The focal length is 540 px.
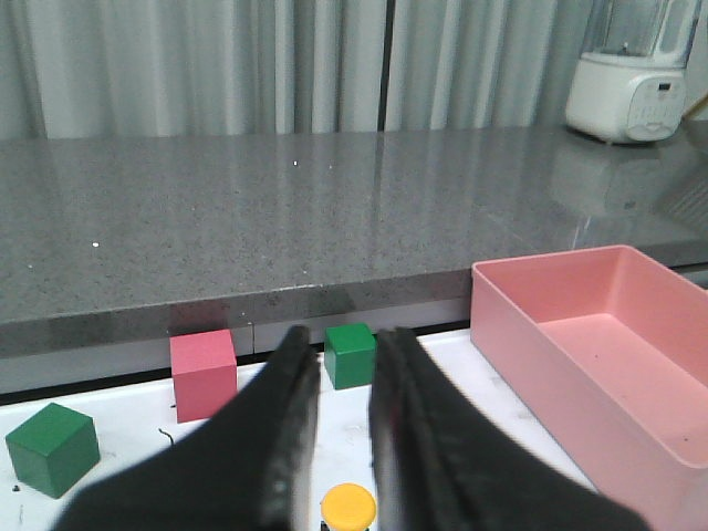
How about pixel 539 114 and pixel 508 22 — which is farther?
pixel 539 114

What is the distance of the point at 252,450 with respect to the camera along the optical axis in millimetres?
69

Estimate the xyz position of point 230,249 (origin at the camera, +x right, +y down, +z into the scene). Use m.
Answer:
(-0.152, 0.010, 0.664)

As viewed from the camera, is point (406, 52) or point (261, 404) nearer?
point (261, 404)

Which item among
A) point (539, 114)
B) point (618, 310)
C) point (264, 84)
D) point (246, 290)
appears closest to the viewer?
point (246, 290)

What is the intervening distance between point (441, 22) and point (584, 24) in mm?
392

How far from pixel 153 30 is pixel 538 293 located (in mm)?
811

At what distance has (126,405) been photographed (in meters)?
0.551

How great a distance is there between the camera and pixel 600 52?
120.2 centimetres

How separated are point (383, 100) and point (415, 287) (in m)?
0.691

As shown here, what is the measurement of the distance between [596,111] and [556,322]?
64.9cm

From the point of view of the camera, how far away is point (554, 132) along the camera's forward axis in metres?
1.309

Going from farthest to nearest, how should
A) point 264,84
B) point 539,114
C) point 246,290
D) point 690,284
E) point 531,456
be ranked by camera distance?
point 539,114 → point 264,84 → point 690,284 → point 246,290 → point 531,456

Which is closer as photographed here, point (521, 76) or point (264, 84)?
point (264, 84)

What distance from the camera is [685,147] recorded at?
1.238 m

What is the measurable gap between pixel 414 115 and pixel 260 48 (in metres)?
0.378

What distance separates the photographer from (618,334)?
2.307 ft

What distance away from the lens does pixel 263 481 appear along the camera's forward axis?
0.203 ft

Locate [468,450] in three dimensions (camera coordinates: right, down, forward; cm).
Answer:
(1.5, 2.8, 7.4)

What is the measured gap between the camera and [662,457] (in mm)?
402

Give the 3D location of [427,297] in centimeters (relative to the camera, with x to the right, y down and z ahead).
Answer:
(8.7, 6.7, 65.2)

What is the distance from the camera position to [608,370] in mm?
633

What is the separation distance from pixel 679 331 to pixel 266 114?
33.87 inches
